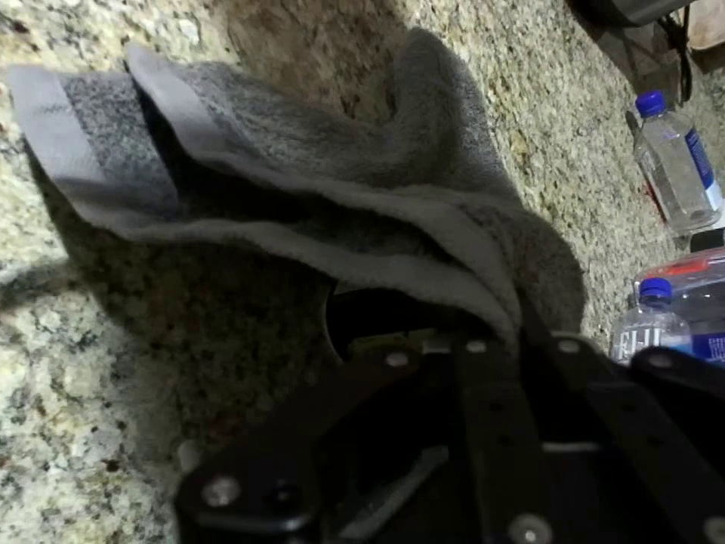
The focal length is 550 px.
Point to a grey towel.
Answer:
(461,143)

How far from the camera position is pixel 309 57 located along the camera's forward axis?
0.348 m

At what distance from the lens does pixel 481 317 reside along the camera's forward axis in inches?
5.52

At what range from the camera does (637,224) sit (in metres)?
0.628

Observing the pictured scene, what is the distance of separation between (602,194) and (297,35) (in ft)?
1.275

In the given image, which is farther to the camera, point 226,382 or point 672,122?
point 672,122

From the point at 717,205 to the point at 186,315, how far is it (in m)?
0.651

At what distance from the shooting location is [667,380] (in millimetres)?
114

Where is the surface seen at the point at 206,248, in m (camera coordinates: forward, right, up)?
(0.278, -0.076, 0.012)

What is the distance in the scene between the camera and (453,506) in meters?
0.083

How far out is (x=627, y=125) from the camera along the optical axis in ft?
2.205

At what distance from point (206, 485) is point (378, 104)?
33.1 cm

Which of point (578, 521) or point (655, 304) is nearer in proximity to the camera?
point (578, 521)

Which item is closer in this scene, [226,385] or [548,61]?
[226,385]

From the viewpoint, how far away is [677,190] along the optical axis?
0.662 m

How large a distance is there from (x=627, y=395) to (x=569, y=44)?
604 millimetres

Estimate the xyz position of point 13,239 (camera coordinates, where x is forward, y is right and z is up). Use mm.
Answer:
(227, -137, 13)

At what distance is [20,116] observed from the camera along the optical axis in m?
0.229
